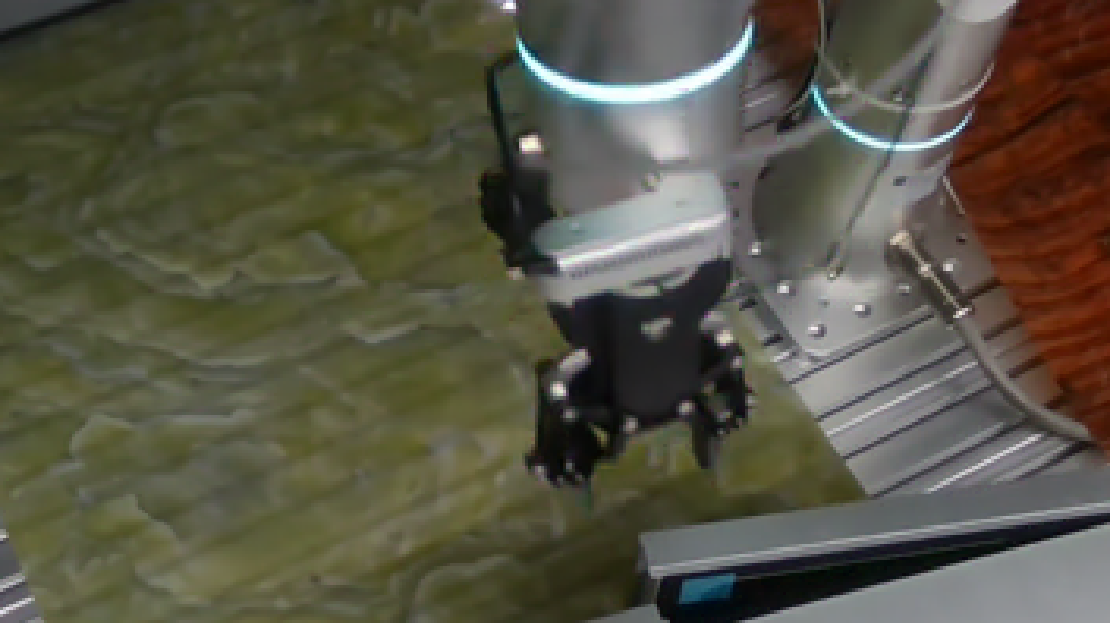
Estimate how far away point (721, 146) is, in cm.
63.0
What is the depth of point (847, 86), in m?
1.06
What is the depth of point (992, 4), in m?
0.96
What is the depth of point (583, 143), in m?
0.62
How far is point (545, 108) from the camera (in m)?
0.62
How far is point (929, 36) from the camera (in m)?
0.98
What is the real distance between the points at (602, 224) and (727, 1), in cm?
11.6
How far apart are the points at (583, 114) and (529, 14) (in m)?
0.05
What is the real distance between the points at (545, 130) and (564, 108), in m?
0.02
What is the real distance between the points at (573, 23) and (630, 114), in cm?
4.7
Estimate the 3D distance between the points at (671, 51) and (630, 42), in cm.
1.8
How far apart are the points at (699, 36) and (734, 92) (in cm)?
5.6
